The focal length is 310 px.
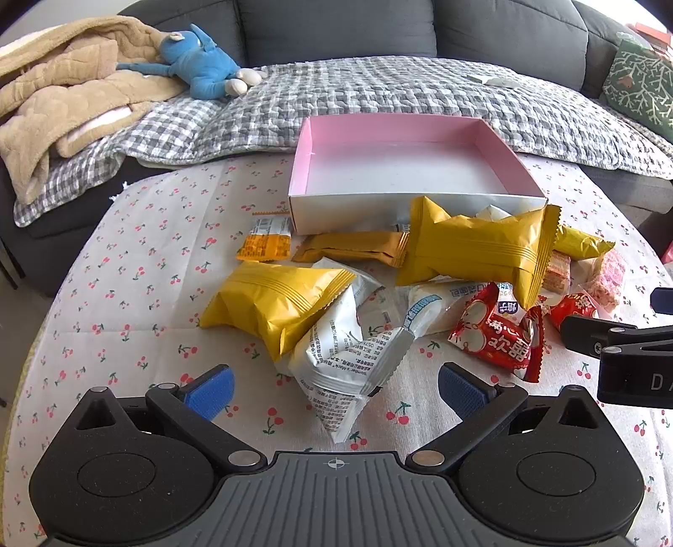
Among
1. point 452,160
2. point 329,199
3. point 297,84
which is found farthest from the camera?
point 297,84

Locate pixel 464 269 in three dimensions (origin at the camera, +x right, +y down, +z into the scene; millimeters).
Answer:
(86, -14, 200)

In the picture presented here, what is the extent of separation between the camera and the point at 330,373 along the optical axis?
15.6 cm

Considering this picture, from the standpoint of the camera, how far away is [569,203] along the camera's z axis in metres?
0.323

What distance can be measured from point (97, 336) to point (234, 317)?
0.543 ft

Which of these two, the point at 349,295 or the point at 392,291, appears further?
the point at 392,291

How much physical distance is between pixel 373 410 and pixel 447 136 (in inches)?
15.15

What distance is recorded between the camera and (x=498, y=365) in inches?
7.66

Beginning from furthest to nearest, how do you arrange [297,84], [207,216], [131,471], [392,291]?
1. [297,84]
2. [207,216]
3. [392,291]
4. [131,471]

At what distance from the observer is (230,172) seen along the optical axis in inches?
15.92

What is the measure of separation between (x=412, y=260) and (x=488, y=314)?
72 mm

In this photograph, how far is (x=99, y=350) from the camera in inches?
8.93

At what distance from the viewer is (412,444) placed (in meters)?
0.166

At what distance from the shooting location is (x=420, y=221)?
226mm

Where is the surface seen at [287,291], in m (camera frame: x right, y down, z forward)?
(-0.029, 0.000, 0.186)

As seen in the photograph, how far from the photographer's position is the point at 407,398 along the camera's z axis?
0.186m

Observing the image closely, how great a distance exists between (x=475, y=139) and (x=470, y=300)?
1.022ft

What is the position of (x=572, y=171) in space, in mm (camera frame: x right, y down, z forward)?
(390, -199, 386)

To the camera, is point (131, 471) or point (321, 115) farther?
point (321, 115)

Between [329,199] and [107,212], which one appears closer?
[329,199]

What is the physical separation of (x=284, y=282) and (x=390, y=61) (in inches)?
29.37

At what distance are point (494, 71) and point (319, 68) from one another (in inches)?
18.13

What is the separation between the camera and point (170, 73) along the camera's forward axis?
1.897 ft
